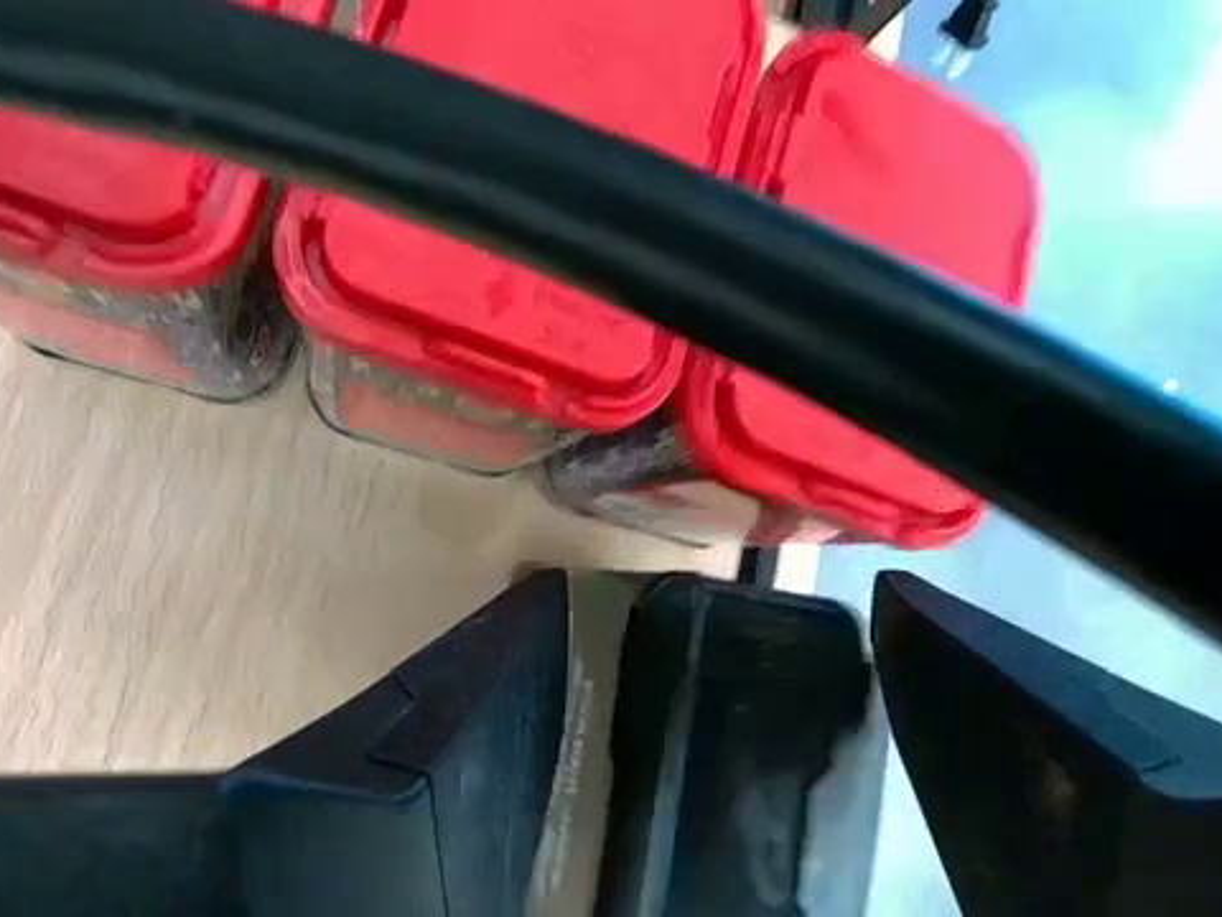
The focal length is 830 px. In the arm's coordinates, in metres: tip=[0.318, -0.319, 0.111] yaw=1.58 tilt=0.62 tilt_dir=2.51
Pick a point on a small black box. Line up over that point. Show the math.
Small black box: pixel (711, 739)
Where the gripper would land: (729, 605)
Error right in the picture ≈ -0.009 m
Error up in the picture ≈ -0.014 m
Picture right, in the arm's axes = (cos(yaw), sin(yaw)) = (cos(1.58), sin(1.58)) = (-0.009, 1.000)
Picture up, in the arm's axes = (-sin(yaw), cos(yaw)) = (-1.000, -0.009)
Move = error right × picture right + error up × picture up = -0.009 × (-0.009, 1.000) + (-0.014) × (-1.000, -0.009) = (0.014, -0.009) m
Goal = tip + move = (0.318, -0.319) + (0.014, -0.009) = (0.332, -0.328) m
Length of the move = √(0.014² + (-0.009)²) = 0.017 m
Already lined up (within 0.02 m)? 0.017 < 0.02, so yes
